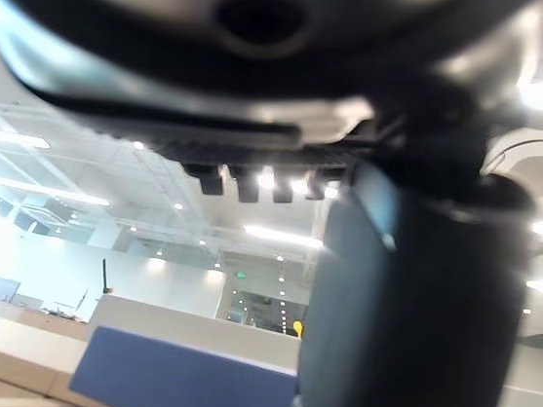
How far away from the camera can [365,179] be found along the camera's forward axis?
55 mm

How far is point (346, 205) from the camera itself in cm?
5.9

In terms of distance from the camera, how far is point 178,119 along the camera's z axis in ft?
0.17

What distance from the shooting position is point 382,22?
44mm

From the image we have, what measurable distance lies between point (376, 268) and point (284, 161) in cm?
3.1

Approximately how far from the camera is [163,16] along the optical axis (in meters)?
0.04

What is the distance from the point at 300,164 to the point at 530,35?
0.138 feet

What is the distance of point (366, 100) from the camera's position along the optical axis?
4.9 centimetres

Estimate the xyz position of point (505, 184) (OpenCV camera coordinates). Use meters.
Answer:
(0.038, -0.003, 0.046)

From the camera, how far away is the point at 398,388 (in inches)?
1.68

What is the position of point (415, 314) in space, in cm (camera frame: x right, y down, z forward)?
(2.2, 1.7, 4.4)

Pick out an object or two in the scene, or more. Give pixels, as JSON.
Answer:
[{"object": "folder", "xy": [175, 391]}]

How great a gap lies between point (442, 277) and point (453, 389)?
0.02 meters

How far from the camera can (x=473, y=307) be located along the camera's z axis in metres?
0.04
